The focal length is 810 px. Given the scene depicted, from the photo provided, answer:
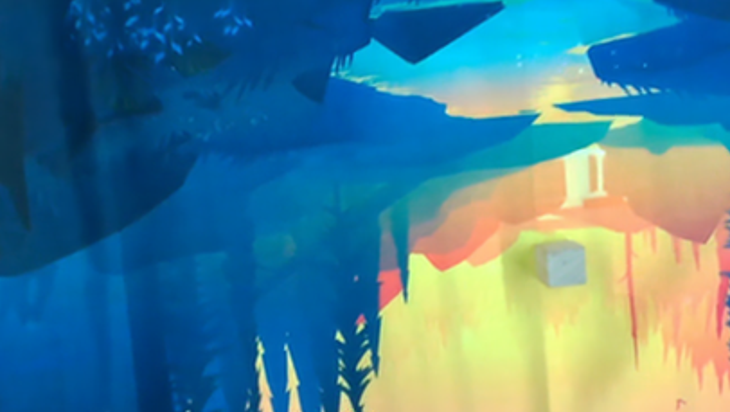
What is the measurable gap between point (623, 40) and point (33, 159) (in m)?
0.35

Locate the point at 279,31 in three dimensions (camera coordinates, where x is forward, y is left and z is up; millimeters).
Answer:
(465, 49, 100)

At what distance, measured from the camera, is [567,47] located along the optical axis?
18.91 inches

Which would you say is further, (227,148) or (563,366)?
(563,366)

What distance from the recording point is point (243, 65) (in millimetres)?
465

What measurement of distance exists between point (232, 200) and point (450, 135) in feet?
0.44

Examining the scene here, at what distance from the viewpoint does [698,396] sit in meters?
0.51

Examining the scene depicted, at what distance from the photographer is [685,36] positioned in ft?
1.59

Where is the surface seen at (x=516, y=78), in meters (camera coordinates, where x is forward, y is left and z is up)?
(0.480, -0.088, 0.074)

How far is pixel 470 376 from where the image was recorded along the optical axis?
0.50 metres

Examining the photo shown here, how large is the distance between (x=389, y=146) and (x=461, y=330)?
11.9 centimetres

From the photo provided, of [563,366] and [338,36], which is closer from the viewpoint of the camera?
[338,36]

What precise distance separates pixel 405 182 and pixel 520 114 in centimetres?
7.7

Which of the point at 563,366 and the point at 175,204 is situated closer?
the point at 175,204

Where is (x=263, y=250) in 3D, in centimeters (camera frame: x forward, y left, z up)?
(47.9, 6.0, -2.7)

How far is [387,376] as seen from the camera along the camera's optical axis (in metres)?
0.49

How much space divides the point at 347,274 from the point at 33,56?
221mm

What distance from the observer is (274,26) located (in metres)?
0.46

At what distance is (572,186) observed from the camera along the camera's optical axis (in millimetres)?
490

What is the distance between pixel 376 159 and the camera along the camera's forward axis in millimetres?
479

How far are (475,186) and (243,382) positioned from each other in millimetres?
183
